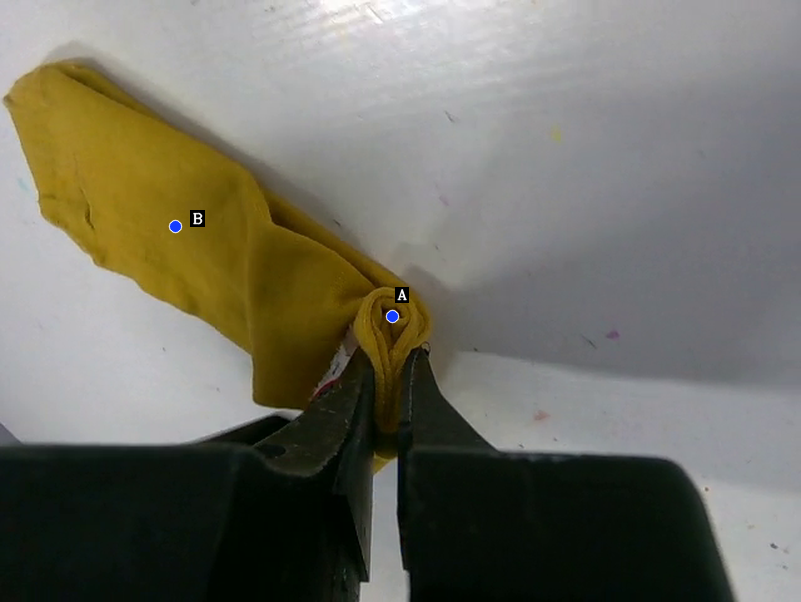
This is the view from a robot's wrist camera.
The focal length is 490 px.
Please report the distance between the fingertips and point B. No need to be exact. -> I'd put it at 85 mm.
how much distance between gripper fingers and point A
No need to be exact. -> Looks like 18 mm.
